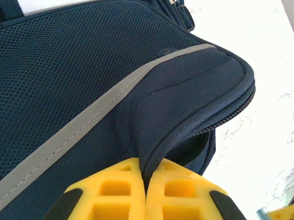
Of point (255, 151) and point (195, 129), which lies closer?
point (195, 129)

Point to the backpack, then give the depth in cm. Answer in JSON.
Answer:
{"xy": [76, 80], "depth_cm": 12.5}

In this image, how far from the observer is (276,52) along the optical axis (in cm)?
42.5

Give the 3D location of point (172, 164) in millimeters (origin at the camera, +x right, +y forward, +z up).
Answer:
(11, 83, -23)

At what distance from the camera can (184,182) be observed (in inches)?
2.76

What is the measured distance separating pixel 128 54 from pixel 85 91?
0.040 m

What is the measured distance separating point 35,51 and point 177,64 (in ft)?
0.307

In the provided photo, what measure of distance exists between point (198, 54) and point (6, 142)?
0.401 feet

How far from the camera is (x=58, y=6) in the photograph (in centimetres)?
14.5

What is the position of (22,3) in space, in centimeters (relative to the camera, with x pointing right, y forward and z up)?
(-8.8, 13.4, 7.6)

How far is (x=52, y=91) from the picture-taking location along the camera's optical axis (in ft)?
0.393

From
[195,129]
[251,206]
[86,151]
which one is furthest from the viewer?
[251,206]

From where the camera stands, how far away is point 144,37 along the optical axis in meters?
0.145

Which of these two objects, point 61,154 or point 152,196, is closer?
point 152,196

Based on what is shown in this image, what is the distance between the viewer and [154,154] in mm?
75

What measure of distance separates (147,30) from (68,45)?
0.059m

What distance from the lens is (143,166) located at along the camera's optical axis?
0.078 meters

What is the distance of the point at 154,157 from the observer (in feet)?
0.248
